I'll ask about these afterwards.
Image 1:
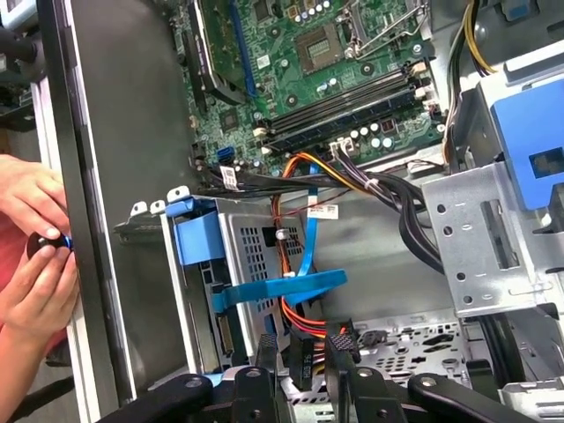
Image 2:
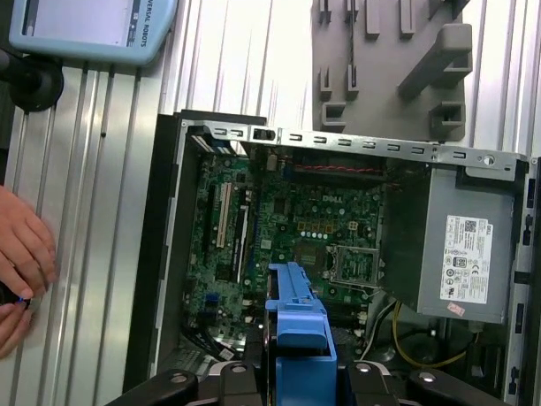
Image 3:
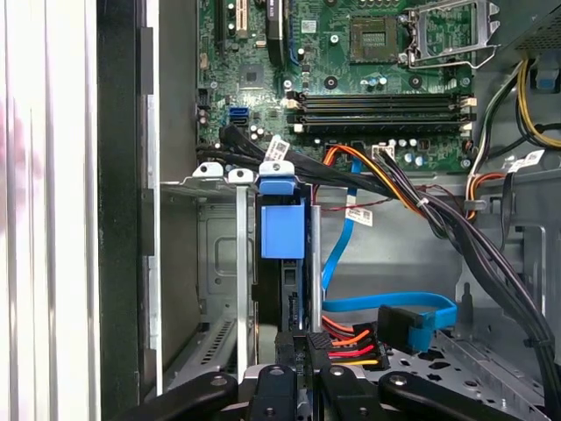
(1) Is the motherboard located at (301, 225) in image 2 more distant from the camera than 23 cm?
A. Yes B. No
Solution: A.
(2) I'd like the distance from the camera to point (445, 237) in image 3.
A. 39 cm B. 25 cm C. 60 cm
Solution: B.
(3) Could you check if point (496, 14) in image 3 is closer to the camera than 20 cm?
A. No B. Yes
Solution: A.
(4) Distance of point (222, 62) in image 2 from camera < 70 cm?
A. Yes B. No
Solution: A.
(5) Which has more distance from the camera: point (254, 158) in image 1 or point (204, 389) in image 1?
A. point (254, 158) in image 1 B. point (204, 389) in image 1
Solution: A.
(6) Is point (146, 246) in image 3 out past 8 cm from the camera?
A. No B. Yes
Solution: B.
